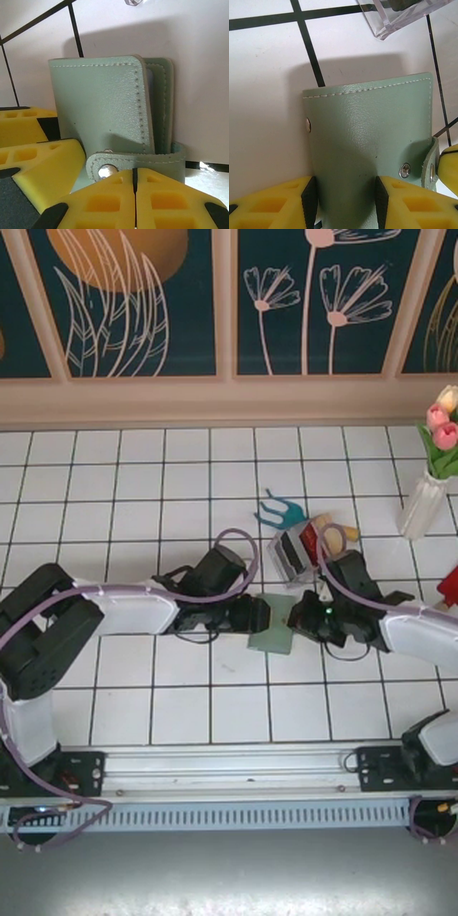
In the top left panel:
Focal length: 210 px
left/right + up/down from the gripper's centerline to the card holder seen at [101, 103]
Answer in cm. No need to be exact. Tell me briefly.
Approximately 2 cm to the left and 3 cm up.
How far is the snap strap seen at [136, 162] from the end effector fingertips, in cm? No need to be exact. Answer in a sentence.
The snap strap seen at [136, 162] is 1 cm away.
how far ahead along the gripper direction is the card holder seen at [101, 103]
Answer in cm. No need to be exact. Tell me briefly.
About 2 cm along the axis.
